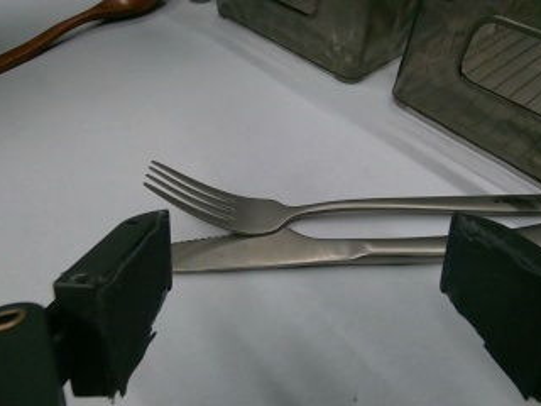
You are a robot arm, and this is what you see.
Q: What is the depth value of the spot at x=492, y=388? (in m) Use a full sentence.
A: The estimated depth of the spot at x=492, y=388 from the camera is 0.121 metres.
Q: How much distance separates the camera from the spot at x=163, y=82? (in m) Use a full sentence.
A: The distance from the camera to the spot at x=163, y=82 is 0.243 metres.
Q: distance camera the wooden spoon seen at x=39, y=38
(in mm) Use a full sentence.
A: The distance from the camera to the wooden spoon seen at x=39, y=38 is 273 millimetres.
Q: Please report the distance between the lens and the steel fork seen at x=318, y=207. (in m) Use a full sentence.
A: Measured from the camera, the steel fork seen at x=318, y=207 is 0.168 metres away.
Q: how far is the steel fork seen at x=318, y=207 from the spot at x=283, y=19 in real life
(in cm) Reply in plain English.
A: Straight-line distance, the spot at x=283, y=19 to the steel fork seen at x=318, y=207: 15.1 centimetres.
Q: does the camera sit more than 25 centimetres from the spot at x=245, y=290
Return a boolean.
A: false
